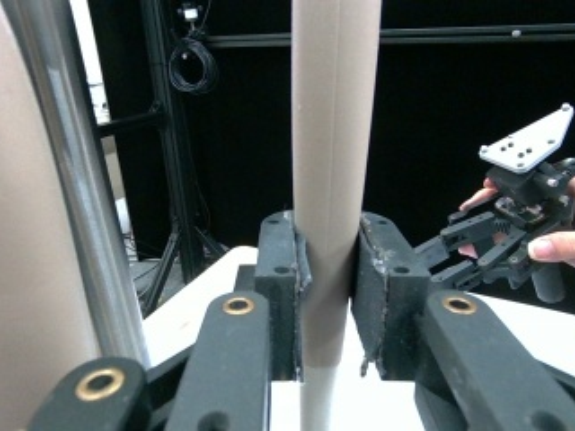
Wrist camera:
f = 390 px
**Which of these is closer to the viewer: pixel [2, 139] or pixel [99, 202]? Answer in a sentence.**
Comparing pixel [2, 139] and pixel [99, 202], the smaller distance from the camera belongs to pixel [2, 139].

**Does pixel [399, 42] appear closer to the camera than pixel [196, 81] in this picture?**
yes

**Is pixel [468, 230] further away from the camera than pixel [103, 175]?**
yes

**Camera distance of pixel [254, 228] (cm)? Roughly is fine. Tell me briefly.**
The scene depth at pixel [254, 228] is 160 centimetres.

**how far is it pixel [399, 42] to pixel [196, 81]
(Unit: cm) Roughly is fine. Answer in a sentence.**
The actual distance between pixel [399, 42] and pixel [196, 81] is close to 69 centimetres.

